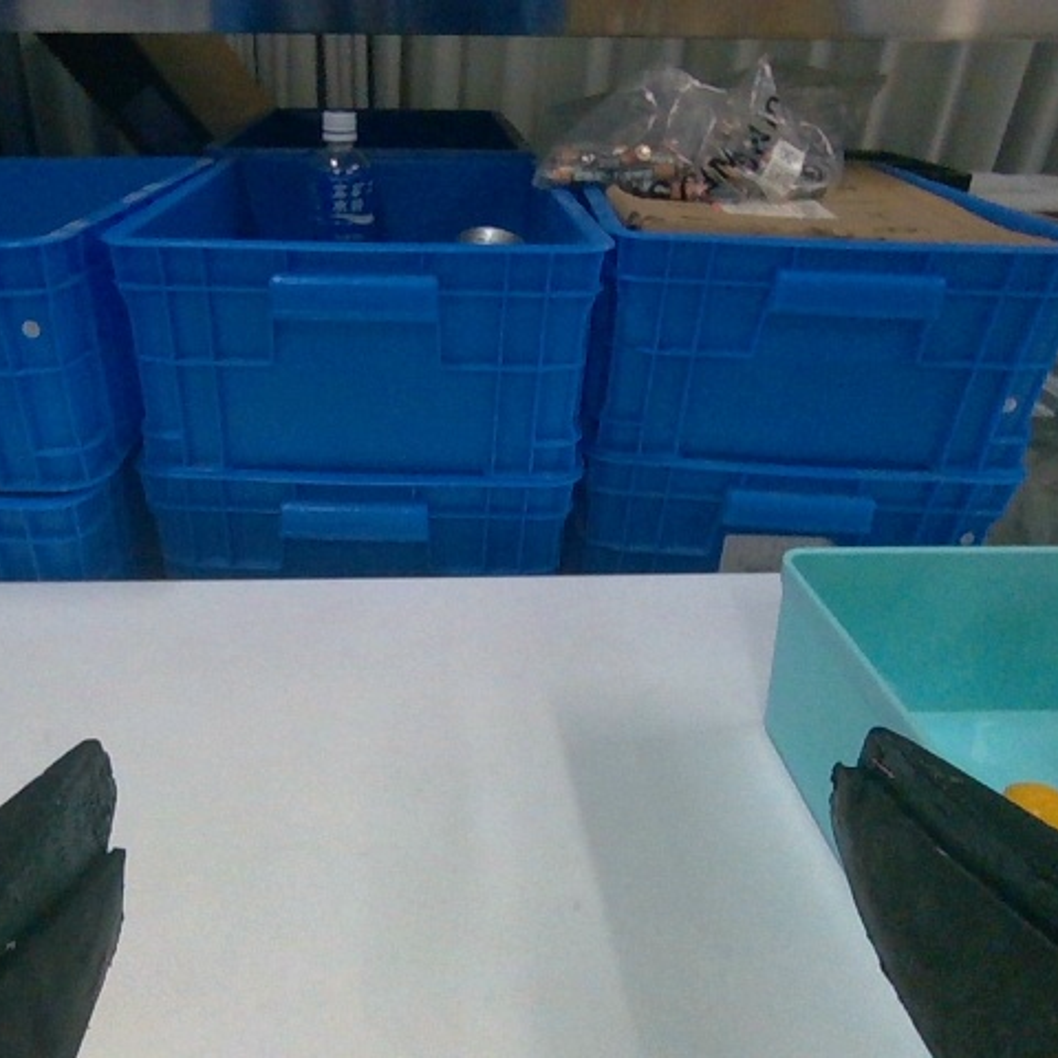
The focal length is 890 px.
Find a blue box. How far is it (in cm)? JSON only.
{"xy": [419, 351], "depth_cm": 56.7}
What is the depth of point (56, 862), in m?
0.085
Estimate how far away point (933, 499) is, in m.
0.639
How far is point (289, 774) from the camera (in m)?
0.442
